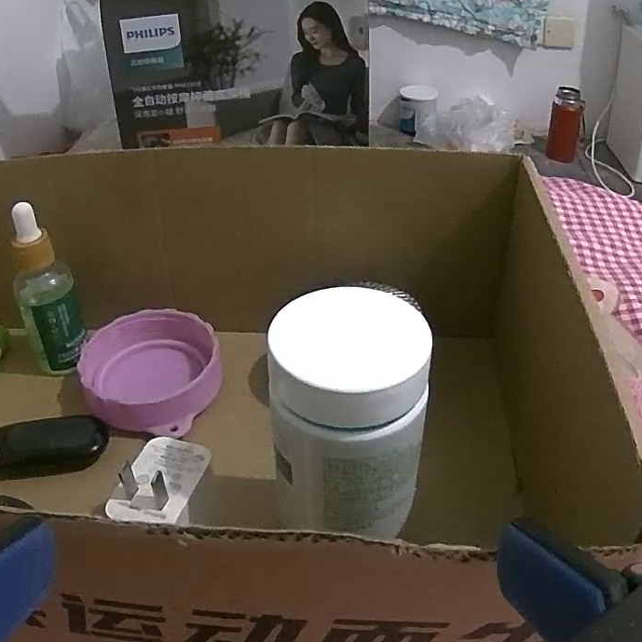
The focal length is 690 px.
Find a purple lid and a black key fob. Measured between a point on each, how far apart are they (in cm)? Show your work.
Purple lid: at (151, 371), depth ≈ 36.8 cm
Black key fob: at (44, 447), depth ≈ 32.4 cm
Difference in the image plane ≈ 6.0 cm
Depth difference = 36.8 - 32.4 = 4.4 cm
Straight-line distance = √(difference in the image plane² + depth difference²) = √(6.0² + 4.4²) = 7.4 cm
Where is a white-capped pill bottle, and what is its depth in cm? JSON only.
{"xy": [349, 408], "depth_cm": 20.7}
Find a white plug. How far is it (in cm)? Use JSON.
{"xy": [158, 494], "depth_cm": 24.8}
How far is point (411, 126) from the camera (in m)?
1.625
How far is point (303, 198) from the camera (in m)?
0.334
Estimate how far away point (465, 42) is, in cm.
152.1
